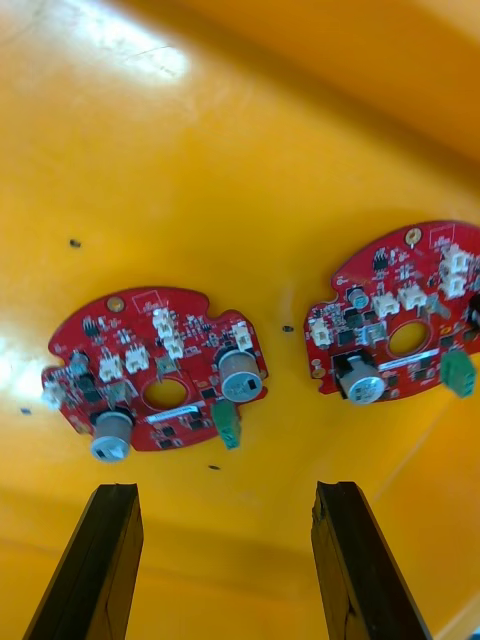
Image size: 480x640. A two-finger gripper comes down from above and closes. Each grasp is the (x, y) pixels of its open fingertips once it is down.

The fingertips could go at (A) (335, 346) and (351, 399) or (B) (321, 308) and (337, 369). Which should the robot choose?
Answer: A

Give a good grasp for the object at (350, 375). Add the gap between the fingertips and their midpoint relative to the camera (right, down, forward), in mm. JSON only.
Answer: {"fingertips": [[310, 393], [397, 349]], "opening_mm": 42, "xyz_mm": [54, 27, 173]}

